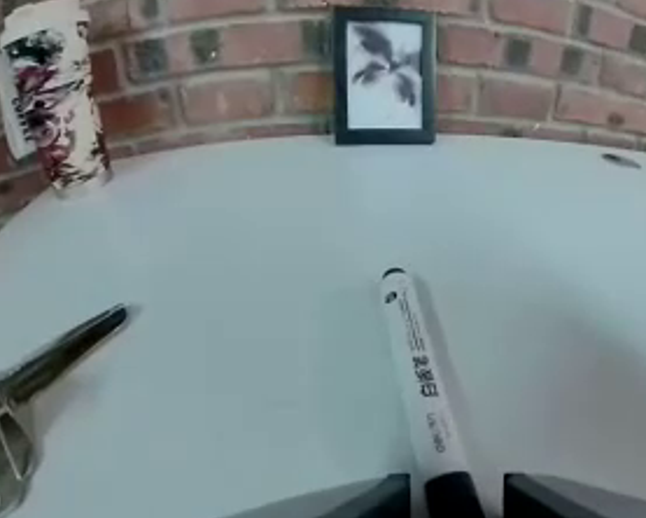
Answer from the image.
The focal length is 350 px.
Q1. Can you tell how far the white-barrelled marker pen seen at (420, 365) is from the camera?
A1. I'd estimate 5.3in.

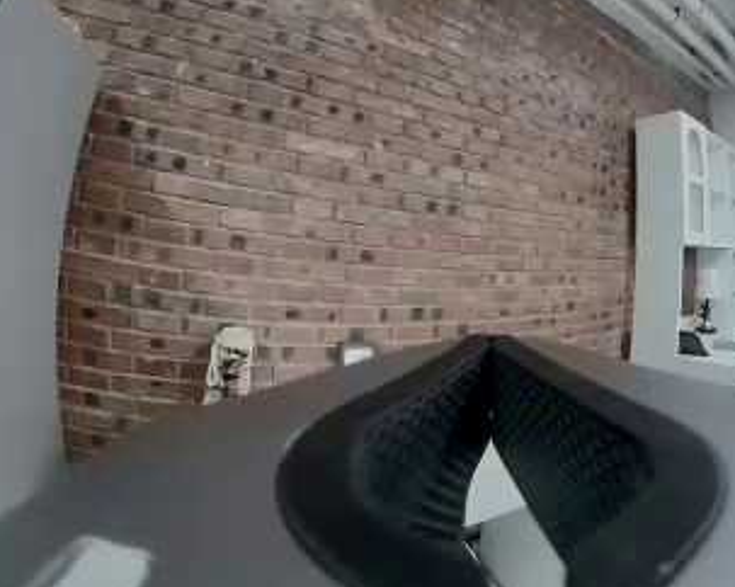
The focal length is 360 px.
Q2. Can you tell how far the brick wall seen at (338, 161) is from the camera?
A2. I'd estimate 40.6in.

